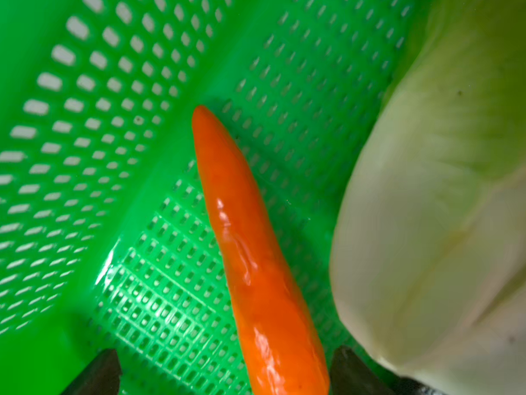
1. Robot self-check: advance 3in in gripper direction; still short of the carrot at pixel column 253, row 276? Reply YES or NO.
NO
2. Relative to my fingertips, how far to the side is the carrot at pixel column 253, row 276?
Seen from the wrist camera, the carrot at pixel column 253, row 276 is offset from the fingertips by 1.4cm right.
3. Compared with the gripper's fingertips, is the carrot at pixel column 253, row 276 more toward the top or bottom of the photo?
The carrot at pixel column 253, row 276 is nearer the top of the photo than the gripper's fingertips.
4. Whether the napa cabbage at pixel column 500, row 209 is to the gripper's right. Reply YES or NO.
YES
